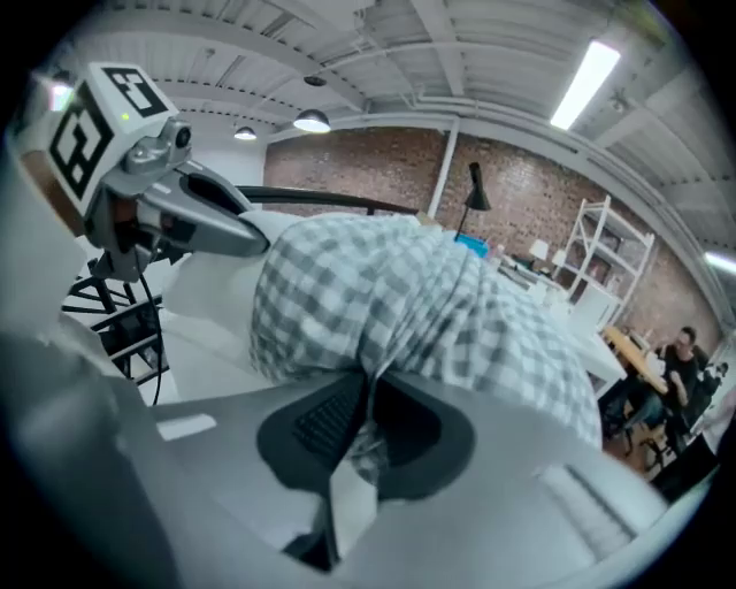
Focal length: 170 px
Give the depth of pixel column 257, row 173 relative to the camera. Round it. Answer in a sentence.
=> It's 4.7 m away.
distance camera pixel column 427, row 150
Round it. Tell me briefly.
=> 2.4 m or so.
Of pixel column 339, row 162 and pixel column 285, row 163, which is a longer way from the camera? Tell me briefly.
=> Looks like pixel column 285, row 163.
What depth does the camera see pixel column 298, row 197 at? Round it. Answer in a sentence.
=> That's 0.8 m.
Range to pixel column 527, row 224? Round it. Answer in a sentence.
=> It's roughly 1.9 m from the lens.
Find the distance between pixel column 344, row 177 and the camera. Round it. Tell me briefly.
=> Approximately 3.4 m.
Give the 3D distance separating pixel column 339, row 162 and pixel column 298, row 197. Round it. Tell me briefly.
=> roughly 3.3 m
